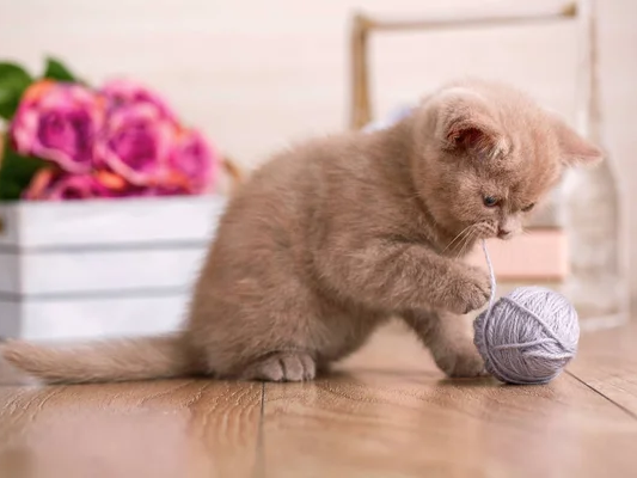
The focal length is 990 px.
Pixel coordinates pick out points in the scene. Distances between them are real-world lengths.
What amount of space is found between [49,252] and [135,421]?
103 cm

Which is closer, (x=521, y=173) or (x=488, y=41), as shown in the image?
(x=521, y=173)

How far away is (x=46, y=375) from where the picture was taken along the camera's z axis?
1.41m

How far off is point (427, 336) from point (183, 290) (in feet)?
2.83

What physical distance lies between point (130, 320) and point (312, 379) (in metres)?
0.80

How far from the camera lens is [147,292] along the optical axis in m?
2.16

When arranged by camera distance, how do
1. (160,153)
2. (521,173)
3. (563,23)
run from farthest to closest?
(563,23) > (160,153) > (521,173)

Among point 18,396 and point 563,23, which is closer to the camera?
point 18,396

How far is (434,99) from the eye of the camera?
134cm

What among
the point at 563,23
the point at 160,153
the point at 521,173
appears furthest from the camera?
the point at 563,23

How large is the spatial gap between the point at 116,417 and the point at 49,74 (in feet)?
4.36

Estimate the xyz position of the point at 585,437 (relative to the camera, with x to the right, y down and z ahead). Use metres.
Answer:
(0.26, 0.19, 0.96)

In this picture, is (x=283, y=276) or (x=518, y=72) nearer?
(x=283, y=276)

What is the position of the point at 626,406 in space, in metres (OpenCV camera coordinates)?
(0.35, 0.19, 1.13)

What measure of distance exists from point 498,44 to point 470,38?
83 mm

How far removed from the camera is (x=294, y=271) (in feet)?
4.61

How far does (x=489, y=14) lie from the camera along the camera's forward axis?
7.64 feet

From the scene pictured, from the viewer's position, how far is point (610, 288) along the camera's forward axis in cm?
231

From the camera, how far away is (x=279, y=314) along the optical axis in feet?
4.63

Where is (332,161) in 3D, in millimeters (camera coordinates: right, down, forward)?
(21, -112, 1438)

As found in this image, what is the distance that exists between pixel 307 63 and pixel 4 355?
5.35 ft

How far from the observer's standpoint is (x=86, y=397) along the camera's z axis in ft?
4.29

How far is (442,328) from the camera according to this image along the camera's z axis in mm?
1448
